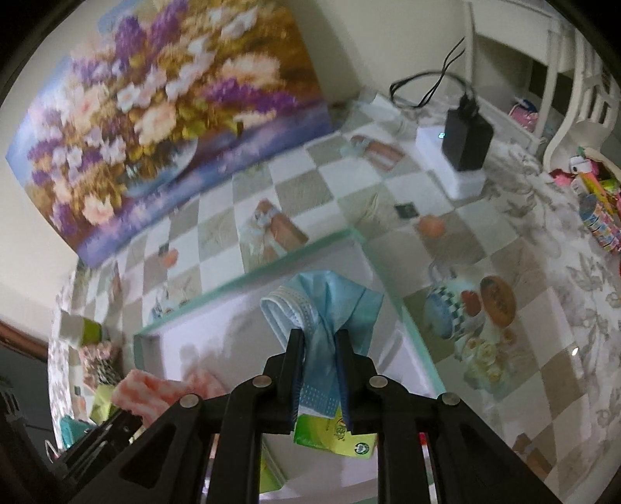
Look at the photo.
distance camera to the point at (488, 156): 248 mm
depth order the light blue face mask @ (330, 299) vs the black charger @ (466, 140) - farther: the black charger
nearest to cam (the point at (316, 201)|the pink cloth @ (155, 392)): the pink cloth @ (155, 392)
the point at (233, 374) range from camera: 208 mm
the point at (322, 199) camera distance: 268 mm
